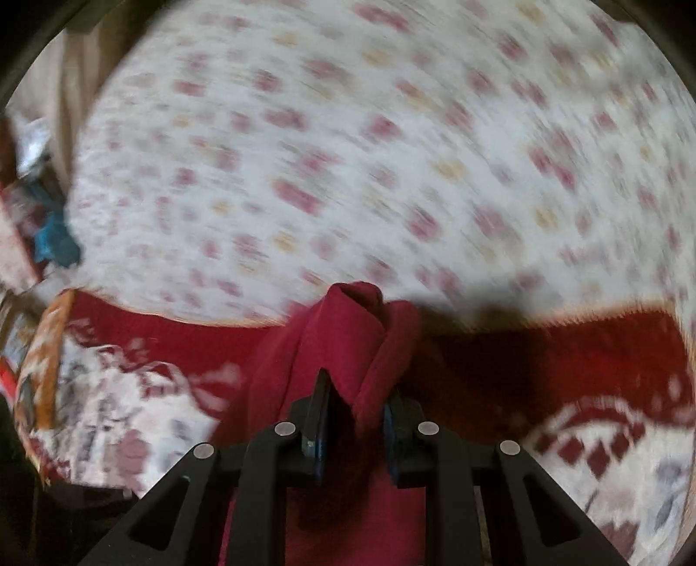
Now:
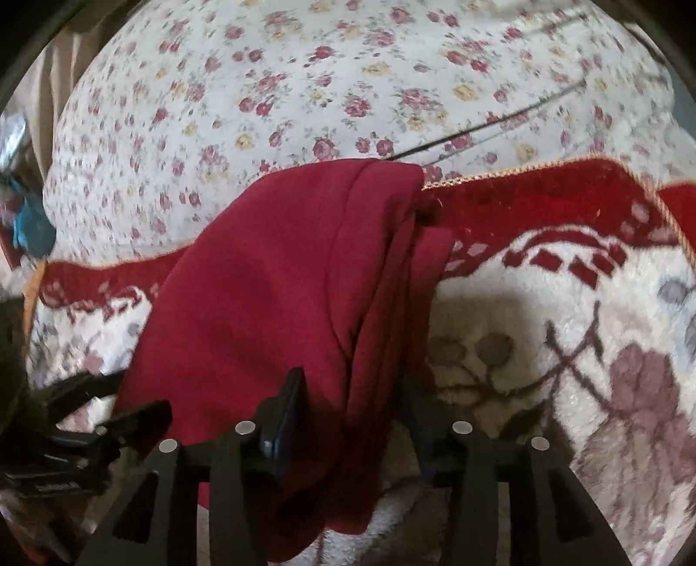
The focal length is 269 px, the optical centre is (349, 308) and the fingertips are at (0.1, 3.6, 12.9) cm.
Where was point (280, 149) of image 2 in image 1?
[329, 262]
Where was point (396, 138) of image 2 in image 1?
[465, 274]
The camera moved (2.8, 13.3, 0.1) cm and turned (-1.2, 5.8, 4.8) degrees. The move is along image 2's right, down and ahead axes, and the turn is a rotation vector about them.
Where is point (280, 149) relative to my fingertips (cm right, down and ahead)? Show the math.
Match in image 1: (329, 262)
Lens distortion: too large to triangulate
Estimated depth ≈ 26.1 cm
Right of the camera ≈ -7.9 cm
Down from the camera ≈ -18.2 cm
From the fingertips = (right, down, depth) − fingertips = (-7.9, -18.2, 26.1) − (0.1, 3.6, 12.9) = (-8.0, -21.8, 13.2) cm
Is that point where the fingertips would close? no
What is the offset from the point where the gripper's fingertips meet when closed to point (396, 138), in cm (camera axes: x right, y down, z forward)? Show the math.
Match in image 1: (465, 274)
Lens distortion: too large to triangulate
Estimated depth ≈ 23.6 cm
Right of the camera ≈ 4.9 cm
Down from the camera ≈ -17.8 cm
From the fingertips = (right, down, depth) − fingertips = (4.9, -17.8, 23.6) − (0.1, 3.6, 12.9) = (4.8, -21.4, 10.7) cm
Is that point where the fingertips would close? no
